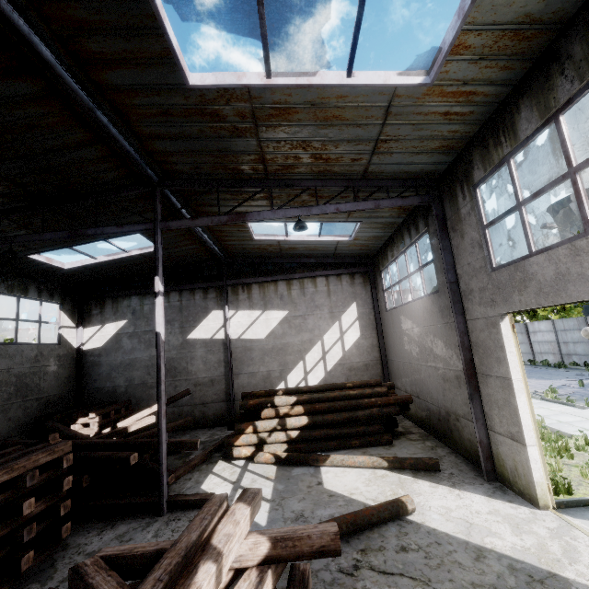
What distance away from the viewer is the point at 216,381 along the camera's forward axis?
15195 mm

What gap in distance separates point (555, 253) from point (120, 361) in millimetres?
17631

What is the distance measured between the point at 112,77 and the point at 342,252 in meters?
11.5

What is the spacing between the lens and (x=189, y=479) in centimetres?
886

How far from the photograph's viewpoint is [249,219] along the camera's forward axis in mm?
8250

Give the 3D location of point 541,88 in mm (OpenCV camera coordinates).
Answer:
(4058, -3378, 4836)

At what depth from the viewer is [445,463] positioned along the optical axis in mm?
8242

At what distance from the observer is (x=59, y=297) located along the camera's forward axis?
14648 mm

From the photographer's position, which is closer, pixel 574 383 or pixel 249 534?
pixel 249 534

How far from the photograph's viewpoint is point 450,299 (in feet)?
25.7

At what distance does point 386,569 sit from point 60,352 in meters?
16.2

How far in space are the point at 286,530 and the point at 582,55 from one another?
7.39m

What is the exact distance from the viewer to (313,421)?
10.3 metres

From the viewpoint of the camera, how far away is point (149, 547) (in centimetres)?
327

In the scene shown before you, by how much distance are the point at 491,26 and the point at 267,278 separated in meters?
12.7

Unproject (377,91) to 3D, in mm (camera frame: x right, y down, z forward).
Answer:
(1561, -3803, 5520)

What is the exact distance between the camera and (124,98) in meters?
5.70

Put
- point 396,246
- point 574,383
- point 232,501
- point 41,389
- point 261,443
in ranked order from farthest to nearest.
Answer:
point 574,383 > point 41,389 > point 396,246 > point 261,443 > point 232,501

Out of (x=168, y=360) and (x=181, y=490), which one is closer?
(x=181, y=490)

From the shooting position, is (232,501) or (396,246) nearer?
(232,501)

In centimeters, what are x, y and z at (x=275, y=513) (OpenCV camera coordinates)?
(-42, 491, 662)

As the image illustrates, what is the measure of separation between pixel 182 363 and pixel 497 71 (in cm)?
1577

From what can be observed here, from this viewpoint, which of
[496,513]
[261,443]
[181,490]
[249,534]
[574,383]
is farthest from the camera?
[574,383]
